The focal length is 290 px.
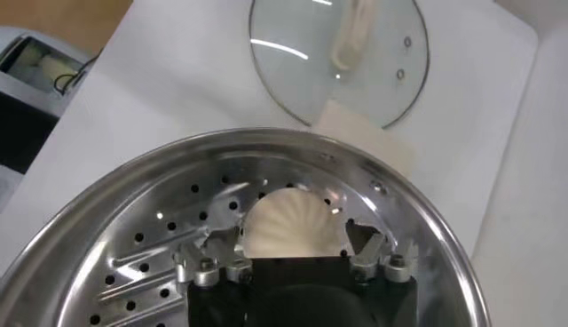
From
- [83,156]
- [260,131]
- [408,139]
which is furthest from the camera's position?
[408,139]

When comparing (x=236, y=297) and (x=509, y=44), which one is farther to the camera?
(x=509, y=44)

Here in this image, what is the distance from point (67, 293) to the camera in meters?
0.196

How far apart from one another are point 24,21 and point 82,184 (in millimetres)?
921

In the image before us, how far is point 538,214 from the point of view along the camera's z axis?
39.7 cm

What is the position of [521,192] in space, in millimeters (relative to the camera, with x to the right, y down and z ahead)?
(359, 36, 441)

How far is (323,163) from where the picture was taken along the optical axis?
0.233 m

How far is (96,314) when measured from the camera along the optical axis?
21.1cm

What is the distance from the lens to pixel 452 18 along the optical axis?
0.480 m

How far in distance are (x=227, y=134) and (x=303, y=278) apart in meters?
0.092

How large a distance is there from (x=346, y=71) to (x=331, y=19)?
0.268 feet

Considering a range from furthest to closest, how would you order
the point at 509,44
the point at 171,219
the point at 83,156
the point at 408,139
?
the point at 509,44, the point at 408,139, the point at 83,156, the point at 171,219

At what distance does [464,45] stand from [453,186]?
0.235 meters

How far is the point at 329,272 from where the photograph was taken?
0.491 ft

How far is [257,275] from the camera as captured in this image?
5.91 inches

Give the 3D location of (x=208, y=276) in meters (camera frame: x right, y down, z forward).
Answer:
(-0.038, 0.053, 0.142)

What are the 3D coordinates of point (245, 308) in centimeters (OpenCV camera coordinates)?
(-1.8, 6.2, 13.0)

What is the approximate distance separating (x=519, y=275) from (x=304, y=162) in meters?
0.360

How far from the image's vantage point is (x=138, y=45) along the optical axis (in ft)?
1.238

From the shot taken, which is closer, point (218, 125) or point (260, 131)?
point (260, 131)

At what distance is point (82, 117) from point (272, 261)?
33.3 cm

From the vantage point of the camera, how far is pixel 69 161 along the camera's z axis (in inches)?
13.74
